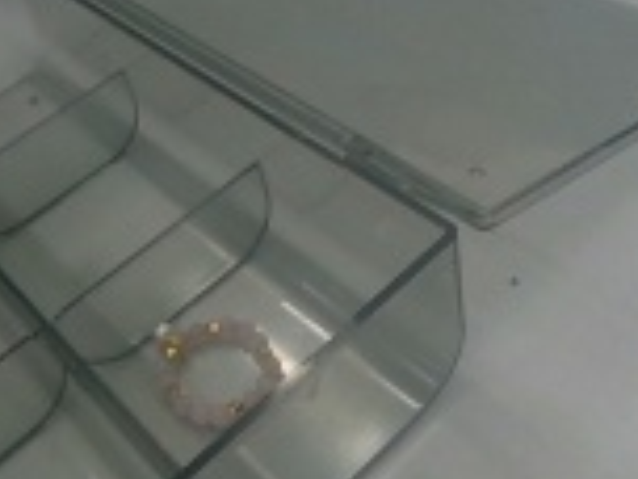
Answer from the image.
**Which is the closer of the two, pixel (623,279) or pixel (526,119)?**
pixel (623,279)

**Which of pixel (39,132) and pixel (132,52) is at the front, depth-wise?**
pixel (132,52)

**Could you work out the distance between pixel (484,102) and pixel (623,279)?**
2.6 in

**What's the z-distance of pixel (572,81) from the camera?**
9.7 in

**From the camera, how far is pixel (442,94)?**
9.9 in

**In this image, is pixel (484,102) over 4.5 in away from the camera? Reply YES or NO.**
YES

